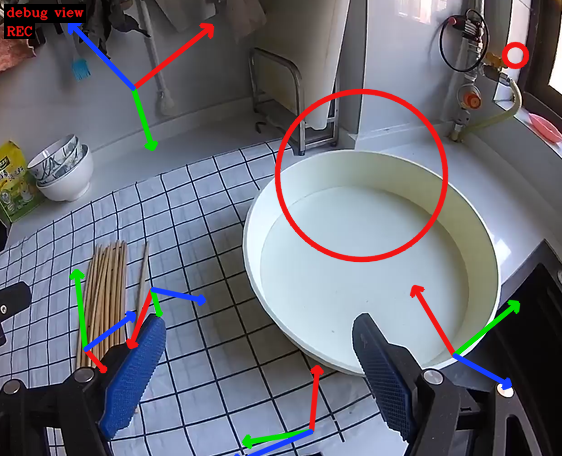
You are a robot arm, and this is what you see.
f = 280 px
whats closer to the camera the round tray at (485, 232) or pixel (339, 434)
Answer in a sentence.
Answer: Measured from the camera, the closer of the round tray at (485, 232) and pixel (339, 434) is pixel (339, 434).
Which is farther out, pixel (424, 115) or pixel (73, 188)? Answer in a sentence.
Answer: Between pixel (424, 115) and pixel (73, 188), the greater distance from the camera belongs to pixel (424, 115).
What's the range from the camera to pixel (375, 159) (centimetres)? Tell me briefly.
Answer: From the lens, pixel (375, 159) is about 36.4 centimeters away.
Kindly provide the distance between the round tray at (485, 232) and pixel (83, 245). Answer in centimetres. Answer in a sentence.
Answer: The real-world distance between the round tray at (485, 232) and pixel (83, 245) is approximately 57.6 centimeters.
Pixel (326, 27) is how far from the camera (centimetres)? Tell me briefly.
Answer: The photo places pixel (326, 27) at a depth of 31.1 centimeters.
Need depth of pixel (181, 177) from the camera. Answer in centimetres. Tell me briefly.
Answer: Measured from the camera, pixel (181, 177) is 43.5 centimeters away.
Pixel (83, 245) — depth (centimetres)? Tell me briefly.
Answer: Pixel (83, 245) has a depth from the camera of 37.4 centimeters.
